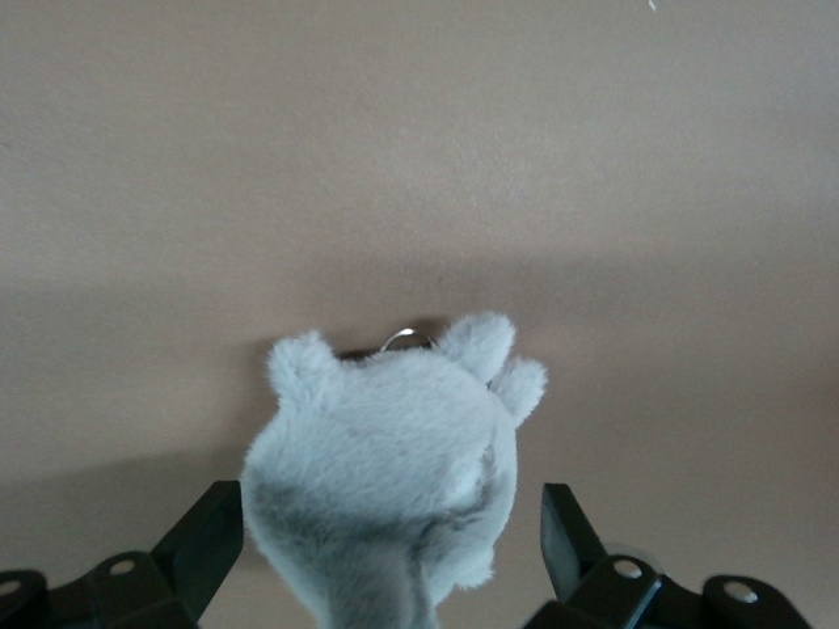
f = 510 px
### How far would the fingers have to move in a straight line to touch the pale grey plush toy at <380, 472>? Use inches.
1.2

